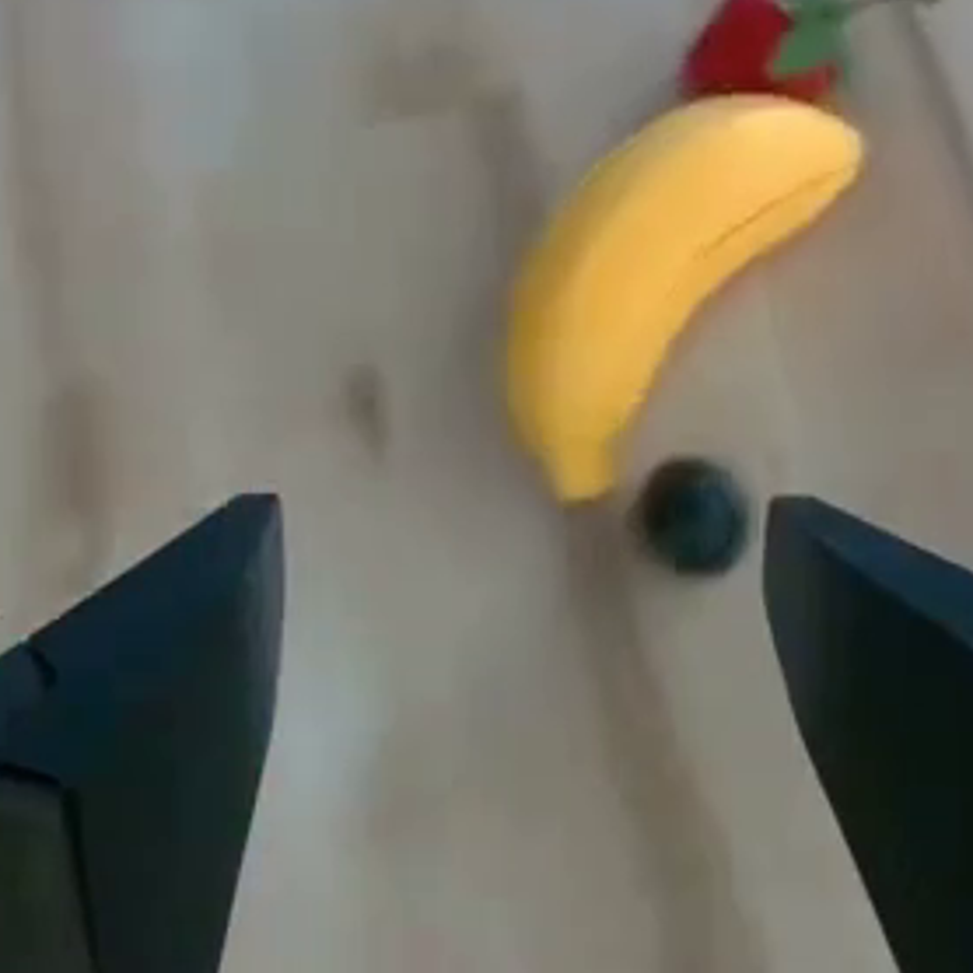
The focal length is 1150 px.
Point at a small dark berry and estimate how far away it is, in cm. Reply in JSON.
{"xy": [691, 512], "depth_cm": 22.1}
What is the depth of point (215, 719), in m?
0.080
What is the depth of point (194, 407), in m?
0.259
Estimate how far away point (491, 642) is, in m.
0.237
